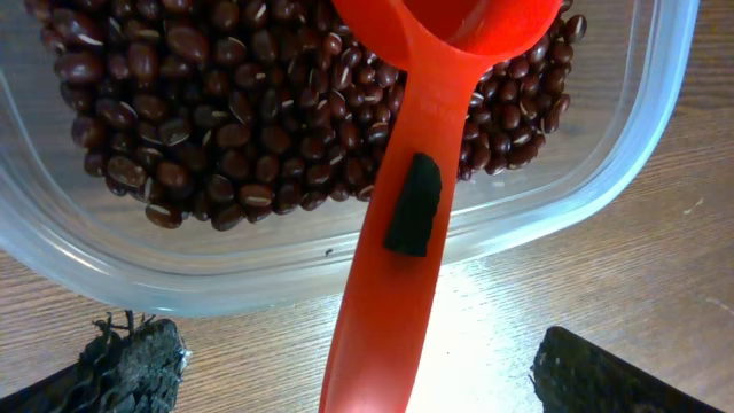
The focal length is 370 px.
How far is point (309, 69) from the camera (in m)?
0.09
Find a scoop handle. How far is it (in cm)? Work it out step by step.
Location: (391, 285)
Edges: (362, 227), (442, 246)
Size in the image = sqrt((442 - 362)^2 + (246 - 227)^2) = 82 px
Real size: about 1.6 cm
Distance from the camera = focal length * real size / size in the image = 370 * 1.6 / 82 = 7.2 cm
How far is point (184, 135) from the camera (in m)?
0.08
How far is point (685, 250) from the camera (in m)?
0.25
